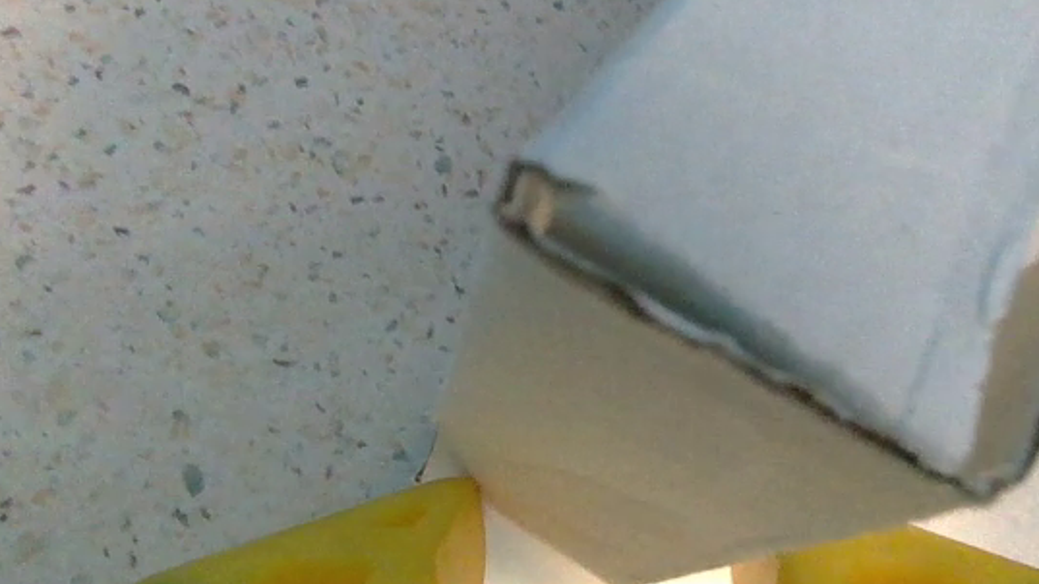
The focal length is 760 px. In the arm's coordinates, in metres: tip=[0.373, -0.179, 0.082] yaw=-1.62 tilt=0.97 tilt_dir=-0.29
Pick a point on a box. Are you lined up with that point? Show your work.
Box: at (792, 227)
Where the gripper would land if lowered vertically: (608, 521)
Offset right in the picture ≈ -0.011 m (as if seen from straight overhead; perspective puts the point's pixel right of the landing spot)
Offset up in the picture ≈ 0.008 m
Picture right, in the arm's axes = (cos(yaw), sin(yaw)) = (cos(-1.62), sin(-1.62)) = (-0.049, -0.999)
Picture up, in the arm's axes = (-sin(yaw), cos(yaw)) = (0.999, -0.049)
Move = offset right · picture right + offset up · picture up = -0.011 · (-0.049, -0.999) + 0.008 · (0.999, -0.049) = (0.009, 0.011) m
Goal = tip + move = (0.373, -0.179) + (0.009, 0.011) = (0.382, -0.168) m
Length of the move = √(0.009² + 0.011²) = 0.014 m
Lined up (within 0.02 m)? 0.014 < 0.02, so yes
